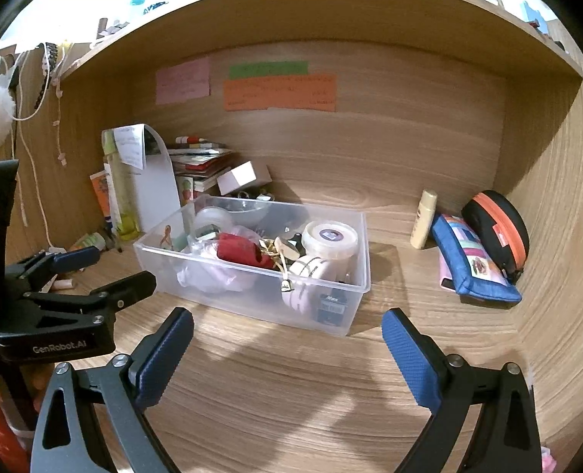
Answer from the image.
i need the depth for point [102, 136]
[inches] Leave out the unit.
12.0
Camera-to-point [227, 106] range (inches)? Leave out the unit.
15.3
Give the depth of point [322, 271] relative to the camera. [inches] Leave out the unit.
8.8
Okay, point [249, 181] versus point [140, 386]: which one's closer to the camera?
point [140, 386]
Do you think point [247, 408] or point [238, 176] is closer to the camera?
point [247, 408]
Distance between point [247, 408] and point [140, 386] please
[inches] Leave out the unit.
5.6
